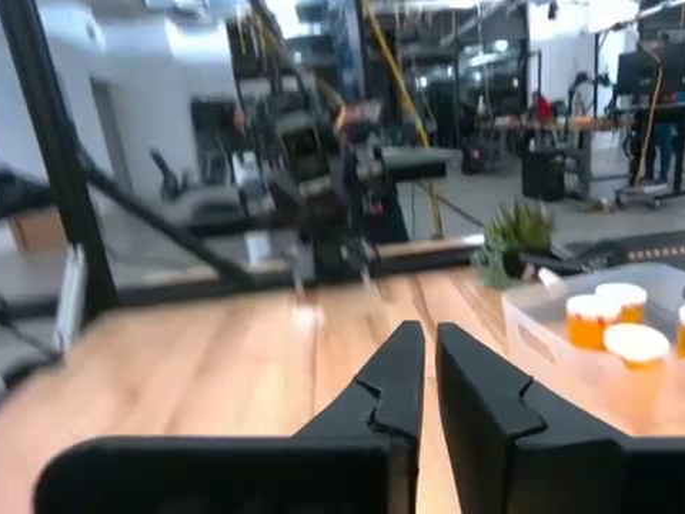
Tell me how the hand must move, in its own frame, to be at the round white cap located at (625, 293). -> right 21.8 cm, then down 13.5 cm, then forward 31.8 cm
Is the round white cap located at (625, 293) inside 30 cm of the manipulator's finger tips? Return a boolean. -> false
